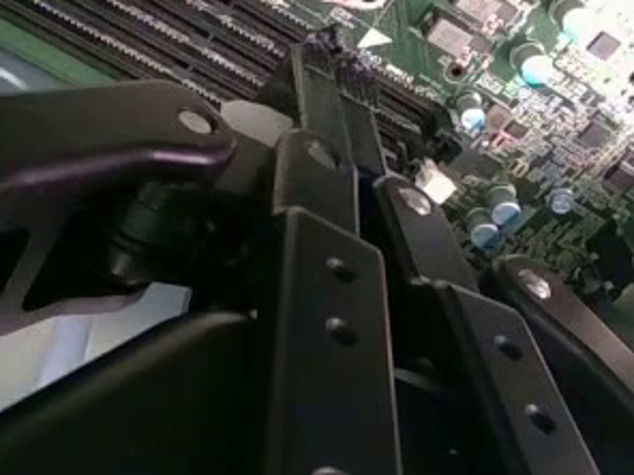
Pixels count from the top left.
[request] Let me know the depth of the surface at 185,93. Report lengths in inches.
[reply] 4.5 inches.
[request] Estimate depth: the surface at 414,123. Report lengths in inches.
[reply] 8.8 inches.
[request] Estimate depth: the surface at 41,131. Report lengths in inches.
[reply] 3.6 inches.
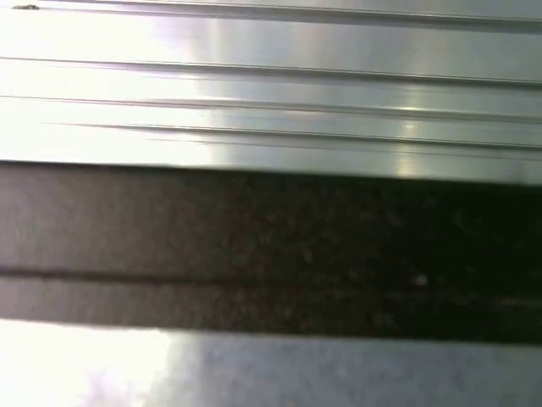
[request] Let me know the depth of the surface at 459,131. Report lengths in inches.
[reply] 7.8 inches.
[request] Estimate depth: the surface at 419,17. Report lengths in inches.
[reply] 8.2 inches.
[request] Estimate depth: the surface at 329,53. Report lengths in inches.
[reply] 8.2 inches.
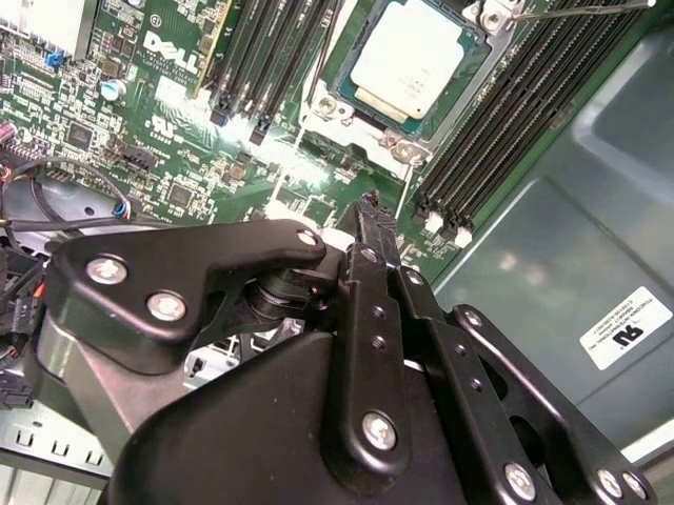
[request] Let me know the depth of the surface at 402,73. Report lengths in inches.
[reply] 7.7 inches.
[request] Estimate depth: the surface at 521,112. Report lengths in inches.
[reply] 8.3 inches.
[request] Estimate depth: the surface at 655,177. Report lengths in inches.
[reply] 6.3 inches.
